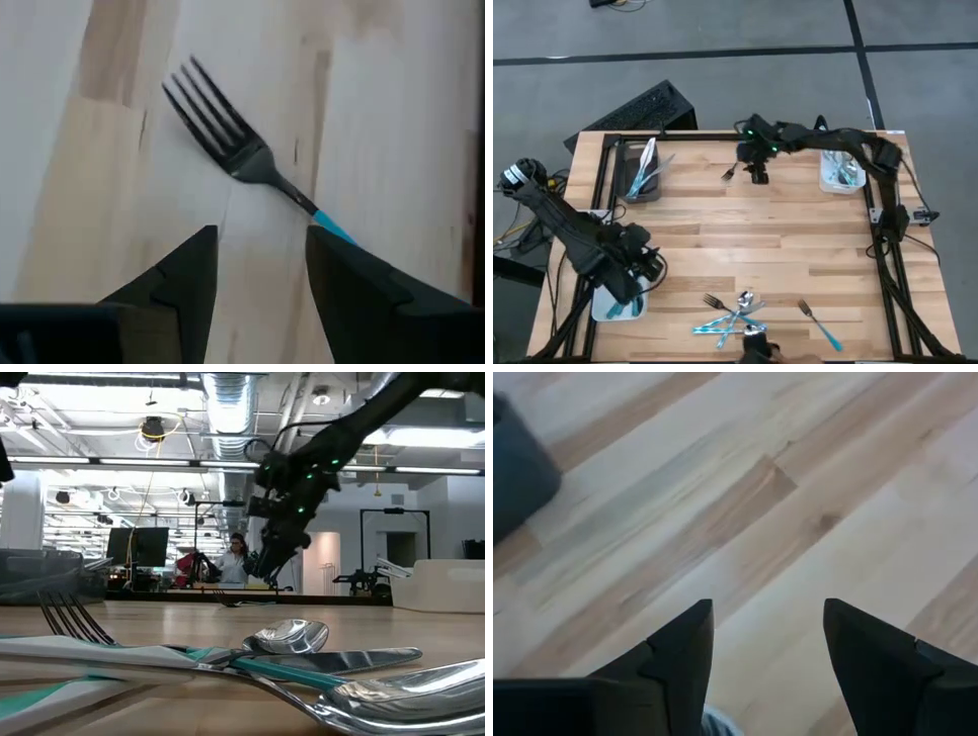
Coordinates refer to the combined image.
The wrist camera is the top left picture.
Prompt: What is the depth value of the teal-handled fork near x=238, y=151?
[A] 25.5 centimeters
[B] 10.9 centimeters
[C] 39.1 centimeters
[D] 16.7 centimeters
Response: [D]

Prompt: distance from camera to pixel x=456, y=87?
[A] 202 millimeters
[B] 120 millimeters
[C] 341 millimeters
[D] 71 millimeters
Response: [A]

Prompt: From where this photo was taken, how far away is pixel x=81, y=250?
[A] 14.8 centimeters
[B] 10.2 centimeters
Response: [A]

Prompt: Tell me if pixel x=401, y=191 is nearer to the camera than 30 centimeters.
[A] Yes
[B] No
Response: [A]

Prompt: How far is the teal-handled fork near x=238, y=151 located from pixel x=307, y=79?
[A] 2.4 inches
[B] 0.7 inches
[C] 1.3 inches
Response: [A]

